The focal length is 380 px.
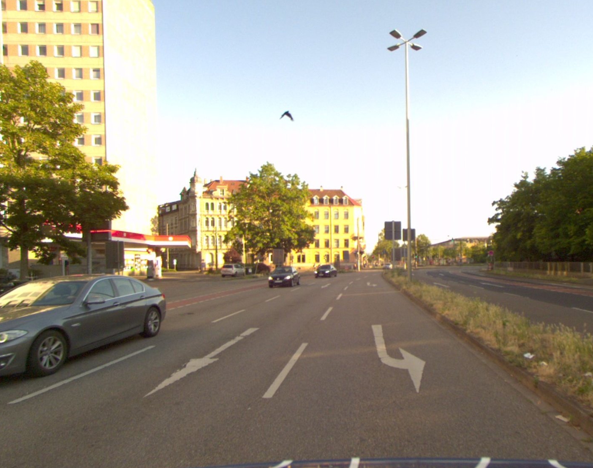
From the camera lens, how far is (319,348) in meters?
7.40

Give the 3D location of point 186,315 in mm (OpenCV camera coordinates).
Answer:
(-3704, 2900, 14114)

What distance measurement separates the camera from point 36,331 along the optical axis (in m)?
6.17

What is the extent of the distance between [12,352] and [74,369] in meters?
1.53

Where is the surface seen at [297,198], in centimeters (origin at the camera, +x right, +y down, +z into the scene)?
(83, -500, 5680)

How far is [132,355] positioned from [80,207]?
13.2 metres

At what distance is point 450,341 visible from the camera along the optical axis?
733 cm

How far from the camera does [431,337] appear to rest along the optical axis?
7.79 metres

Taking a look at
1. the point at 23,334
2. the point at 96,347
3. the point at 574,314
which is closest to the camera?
the point at 23,334

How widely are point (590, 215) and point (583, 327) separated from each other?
75.5 ft

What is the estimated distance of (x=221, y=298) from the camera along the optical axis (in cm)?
2064

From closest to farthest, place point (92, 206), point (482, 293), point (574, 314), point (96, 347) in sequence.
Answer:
point (96, 347), point (574, 314), point (482, 293), point (92, 206)

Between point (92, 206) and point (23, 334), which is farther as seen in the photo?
point (92, 206)

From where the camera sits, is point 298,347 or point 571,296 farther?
point 571,296

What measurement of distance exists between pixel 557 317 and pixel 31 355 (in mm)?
11440

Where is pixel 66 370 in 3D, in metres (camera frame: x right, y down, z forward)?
(-3.73, 2.31, 6.93)

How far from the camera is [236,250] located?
56541 millimetres

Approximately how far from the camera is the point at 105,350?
24.7 ft

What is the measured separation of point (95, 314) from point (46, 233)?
52.9 ft

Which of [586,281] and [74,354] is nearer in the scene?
[74,354]

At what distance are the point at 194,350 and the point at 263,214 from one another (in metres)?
47.9

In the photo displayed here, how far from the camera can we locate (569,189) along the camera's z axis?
1111 inches

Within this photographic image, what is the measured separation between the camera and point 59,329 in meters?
6.49
